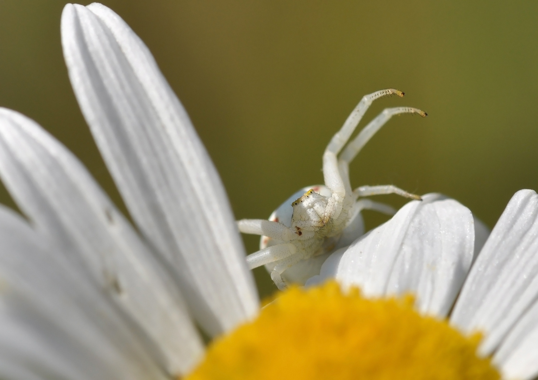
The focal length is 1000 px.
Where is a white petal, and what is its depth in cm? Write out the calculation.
Pixel: (158, 164)
Edges: (77, 6), (239, 320)
Apparent size = √((239 − 77)² + (320 − 6)²) = 353 px
Physical size ≈ 1.5 cm
Distance = focal length × physical size ÷ apparent size = 1000 × 1.5 ÷ 353 = 4.2 cm
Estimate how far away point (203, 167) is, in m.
0.043
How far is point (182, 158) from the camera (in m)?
0.043
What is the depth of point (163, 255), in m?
0.042
